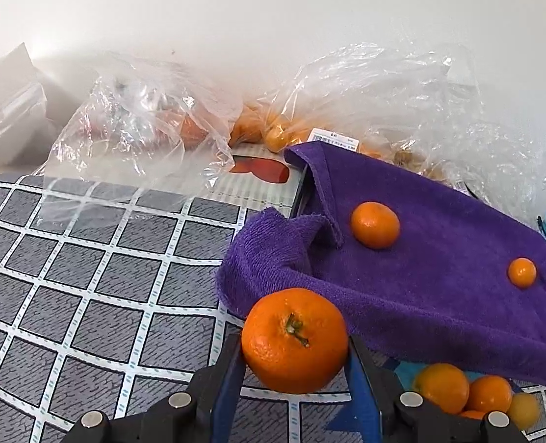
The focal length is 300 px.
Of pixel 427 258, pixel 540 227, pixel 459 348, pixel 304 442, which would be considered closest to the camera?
pixel 304 442

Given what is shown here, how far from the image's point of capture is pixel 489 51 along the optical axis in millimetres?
323

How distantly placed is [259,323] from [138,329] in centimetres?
8.3

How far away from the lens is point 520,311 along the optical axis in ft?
0.66

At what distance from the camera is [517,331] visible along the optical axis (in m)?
0.18

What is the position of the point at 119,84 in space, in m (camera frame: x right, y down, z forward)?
(-0.162, -0.150, 0.267)

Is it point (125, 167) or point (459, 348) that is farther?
point (125, 167)

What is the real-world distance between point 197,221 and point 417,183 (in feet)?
0.76

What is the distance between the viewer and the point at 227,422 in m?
0.07

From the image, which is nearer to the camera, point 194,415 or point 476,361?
point 194,415

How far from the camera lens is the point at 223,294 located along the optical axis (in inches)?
6.15

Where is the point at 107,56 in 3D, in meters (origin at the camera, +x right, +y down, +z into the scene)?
(-0.267, -0.276, 0.380)

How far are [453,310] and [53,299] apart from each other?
27.7 cm

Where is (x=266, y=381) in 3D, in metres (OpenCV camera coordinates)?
(-0.003, 0.057, 0.097)

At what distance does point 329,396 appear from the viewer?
133 millimetres

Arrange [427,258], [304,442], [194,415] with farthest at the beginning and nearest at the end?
[427,258] → [304,442] → [194,415]

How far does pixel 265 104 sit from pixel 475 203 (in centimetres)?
28.2

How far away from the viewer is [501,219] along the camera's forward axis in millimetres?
292

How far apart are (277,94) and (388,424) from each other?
0.36 metres

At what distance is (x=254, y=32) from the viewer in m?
0.36

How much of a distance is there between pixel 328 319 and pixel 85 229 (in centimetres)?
18.3

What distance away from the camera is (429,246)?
0.824 feet

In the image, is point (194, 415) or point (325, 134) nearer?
point (194, 415)
